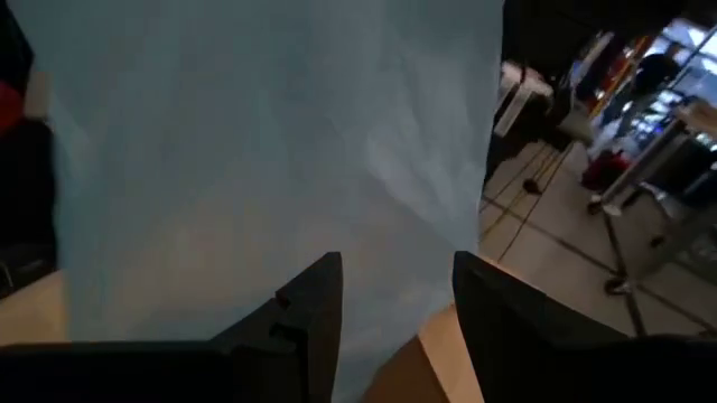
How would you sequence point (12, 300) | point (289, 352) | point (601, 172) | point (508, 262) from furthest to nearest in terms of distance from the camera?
1. point (601, 172)
2. point (508, 262)
3. point (12, 300)
4. point (289, 352)

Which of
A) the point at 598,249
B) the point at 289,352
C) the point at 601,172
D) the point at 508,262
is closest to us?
the point at 289,352

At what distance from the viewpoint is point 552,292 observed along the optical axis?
2.008 metres

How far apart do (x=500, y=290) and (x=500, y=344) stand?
0.011m

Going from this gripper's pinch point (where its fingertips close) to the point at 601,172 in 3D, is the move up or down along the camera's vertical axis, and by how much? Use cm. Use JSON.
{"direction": "up", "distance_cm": 29.6}

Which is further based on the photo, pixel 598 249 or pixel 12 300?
pixel 598 249

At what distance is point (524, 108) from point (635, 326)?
2.294 metres

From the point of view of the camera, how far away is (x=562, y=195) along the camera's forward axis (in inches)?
120.44

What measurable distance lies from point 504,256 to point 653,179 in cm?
194.3

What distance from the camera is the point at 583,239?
258.8 cm

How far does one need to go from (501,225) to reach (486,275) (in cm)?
243.9

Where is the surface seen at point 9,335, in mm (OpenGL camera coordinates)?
(-369, -139, -378)

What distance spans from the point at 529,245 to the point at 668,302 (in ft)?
3.213

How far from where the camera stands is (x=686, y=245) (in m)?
2.138

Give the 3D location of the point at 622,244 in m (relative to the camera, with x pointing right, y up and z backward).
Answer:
(1.937, -0.308, -2.670)

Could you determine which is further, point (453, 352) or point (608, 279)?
point (608, 279)

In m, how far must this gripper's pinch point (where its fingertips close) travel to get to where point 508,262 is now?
2.157

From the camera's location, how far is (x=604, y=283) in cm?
223.4

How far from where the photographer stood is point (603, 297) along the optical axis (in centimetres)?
212.7

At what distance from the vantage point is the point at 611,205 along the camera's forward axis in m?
3.138

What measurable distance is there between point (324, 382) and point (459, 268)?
0.044 metres

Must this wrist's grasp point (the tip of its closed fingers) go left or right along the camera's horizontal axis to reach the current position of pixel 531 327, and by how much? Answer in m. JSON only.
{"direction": "right", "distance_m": 0.019}

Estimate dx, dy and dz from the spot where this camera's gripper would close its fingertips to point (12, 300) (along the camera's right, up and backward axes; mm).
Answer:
(-402, -91, -294)

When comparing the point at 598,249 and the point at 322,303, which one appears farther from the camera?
the point at 598,249

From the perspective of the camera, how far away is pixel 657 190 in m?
2.980

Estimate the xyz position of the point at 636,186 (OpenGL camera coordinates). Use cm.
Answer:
(236.5, 14.4, -308.6)

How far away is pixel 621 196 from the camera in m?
3.131
